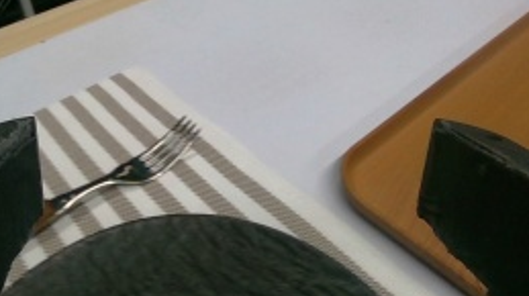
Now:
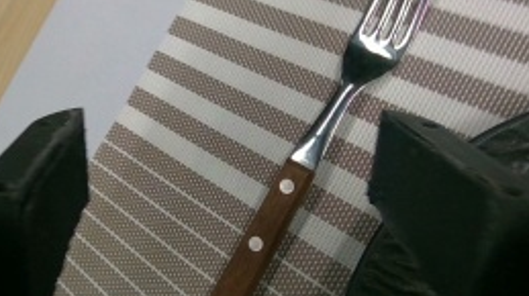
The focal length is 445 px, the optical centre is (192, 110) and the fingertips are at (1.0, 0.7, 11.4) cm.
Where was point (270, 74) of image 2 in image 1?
[73, 158]
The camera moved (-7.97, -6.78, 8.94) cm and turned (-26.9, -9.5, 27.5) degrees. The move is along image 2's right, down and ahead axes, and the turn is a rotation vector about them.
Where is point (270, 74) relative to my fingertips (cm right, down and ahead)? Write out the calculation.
Match in image 1: (73, 158)
Lens distortion: small
Without the rotation = (73, 158) rotated by (26.9, 9.5, -27.5) degrees = (130, -15)
Parallax in x = 130 - 270 = -140 px
Pixels from centre = 130 - 192 = -62 px
Depth = (focal length · move right - pixels from centre · move ahead) / parallax = (445 · (-7.97) - (-62) · 8.94) / (-140) = (-3546.65 - (-554.28)) / (-140) = -2992.37 / (-140) = 21.4 cm
Right of the camera = (x - centre x) · depth / focal length = (270 - 192) · 21.4 / 445 = 3.8 cm
Down from the camera = (y - centre y) · depth / focal length = (74 - 110) · 21.4 / 445 = -1.7 cm
From the fingertips = (right, down, depth) - fingertips = (3.8, -1.7, 21.4) - (1.0, 0.7, 11.4) = (2.8, -2.4, 10.0) cm
Between the fingers? no
